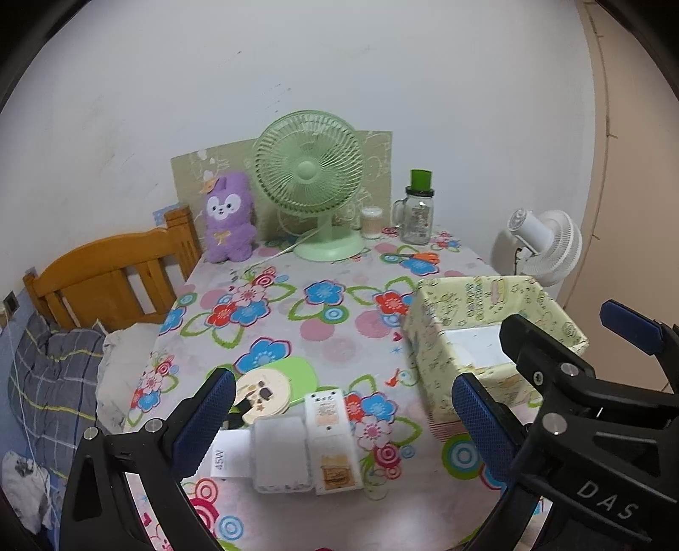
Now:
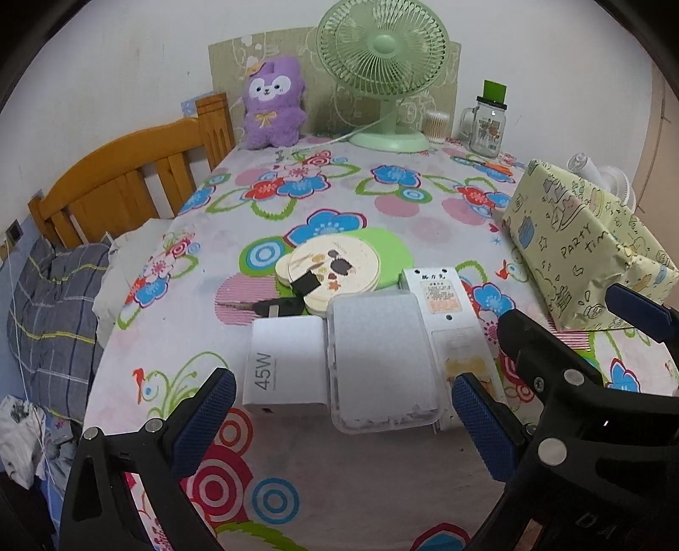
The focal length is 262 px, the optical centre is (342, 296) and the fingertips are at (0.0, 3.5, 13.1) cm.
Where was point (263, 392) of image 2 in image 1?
[220, 471]
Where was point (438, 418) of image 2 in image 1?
[311, 488]
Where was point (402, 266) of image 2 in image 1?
[306, 390]
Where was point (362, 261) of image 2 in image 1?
[279, 390]
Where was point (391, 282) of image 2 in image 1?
[300, 401]
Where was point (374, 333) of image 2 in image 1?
[276, 441]
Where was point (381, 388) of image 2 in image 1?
[278, 471]
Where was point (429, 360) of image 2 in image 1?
[305, 457]
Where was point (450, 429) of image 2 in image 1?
[322, 494]
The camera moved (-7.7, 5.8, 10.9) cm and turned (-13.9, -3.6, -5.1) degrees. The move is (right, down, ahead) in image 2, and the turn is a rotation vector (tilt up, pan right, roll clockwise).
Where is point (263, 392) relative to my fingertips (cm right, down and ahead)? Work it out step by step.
In image 1: (220, 471)
Lens distortion: too large to triangulate
Estimated depth ≈ 12.5 cm
Right of the camera ≈ -4.1 cm
Down from the camera ≈ 5.0 cm
Offset = (right, down, depth) - fingertips = (-4.1, 5.0, 12.5) - (0.0, 3.5, 13.1) = (-4.1, 1.5, -0.6) cm
If I closed now, would that point be between the fingertips? maybe
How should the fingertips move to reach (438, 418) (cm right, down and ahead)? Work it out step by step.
In image 1: (311, 488)
Lens distortion: too large to triangulate
Estimated depth ≈ 11.8 cm
Right of the camera ≈ 5.0 cm
Down from the camera ≈ 6.3 cm
Offset = (right, down, depth) - fingertips = (5.0, 6.3, 11.8) - (0.0, 3.5, 13.1) = (5.0, 2.8, -1.3) cm
If I closed now, would that point be between the fingertips? no
